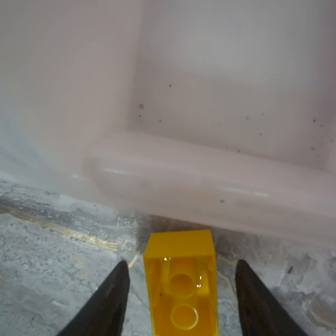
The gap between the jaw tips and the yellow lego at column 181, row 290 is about 0.3 inches.
